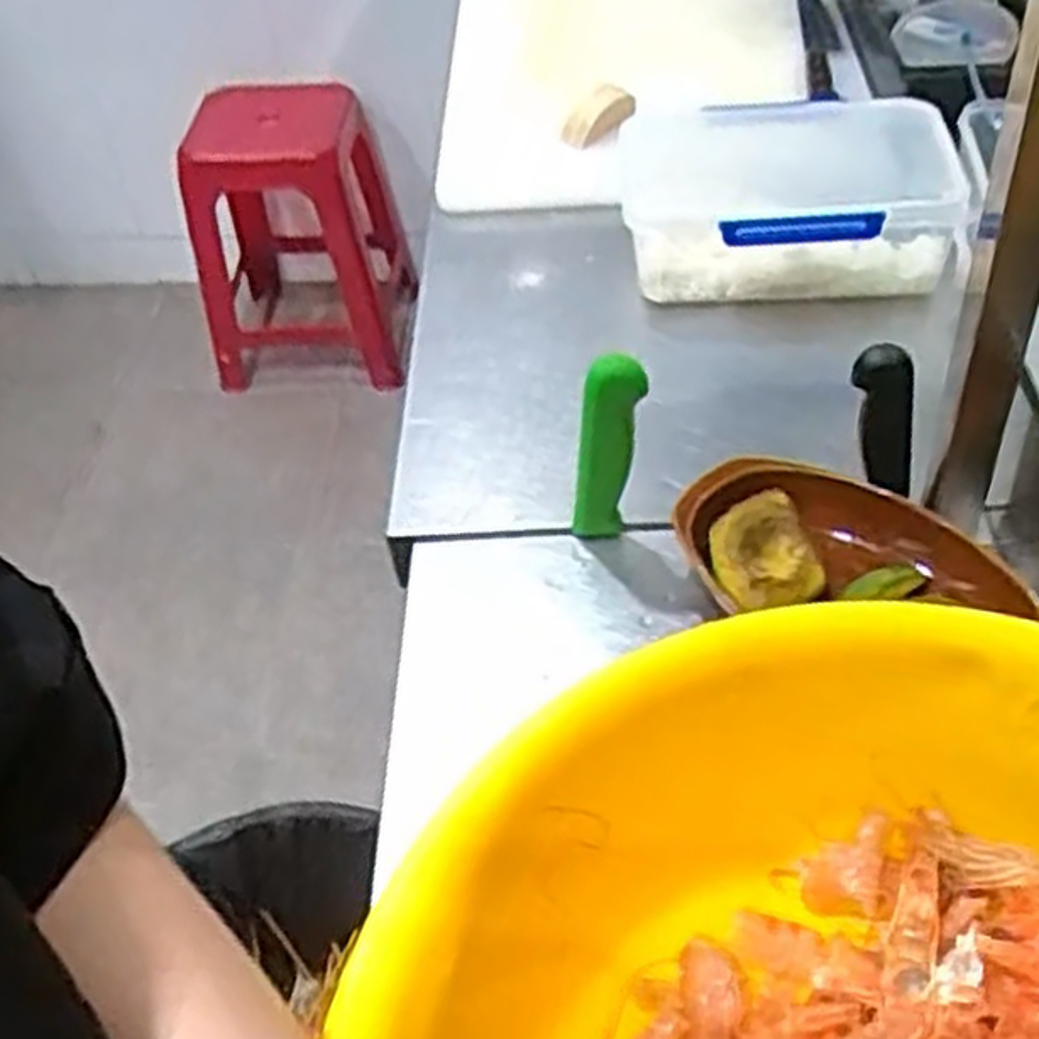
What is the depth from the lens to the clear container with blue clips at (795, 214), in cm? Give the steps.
Opposite edges: (621, 210), (969, 194)
Real size across the view ~ 27.9 cm
Size in the image = sqrt((969 - 621)**2 + (210 - 194)**2) = 348 px
Focal length ~ 1190 px
Depth = focal length * real size / size in the image = 1190 * 27.9 / 348 = 95.4 cm
